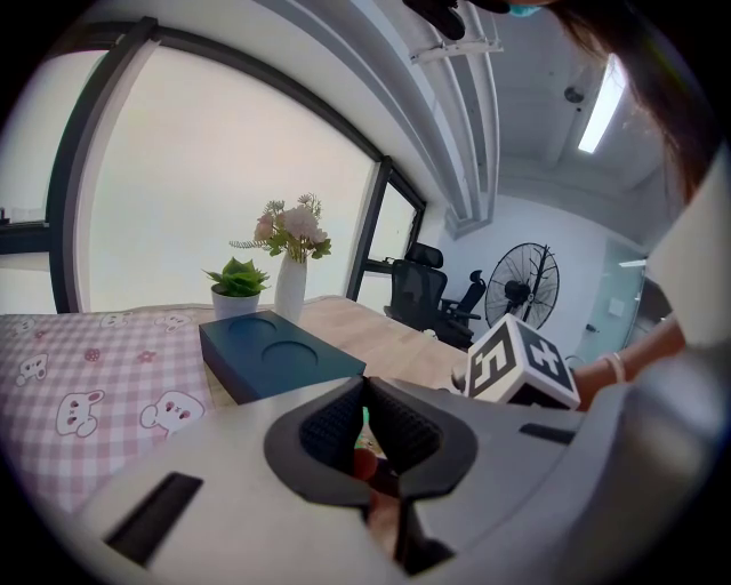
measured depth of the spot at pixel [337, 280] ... 136 cm
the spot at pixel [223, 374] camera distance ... 19 cm
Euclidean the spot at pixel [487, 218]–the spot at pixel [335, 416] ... 312 cm
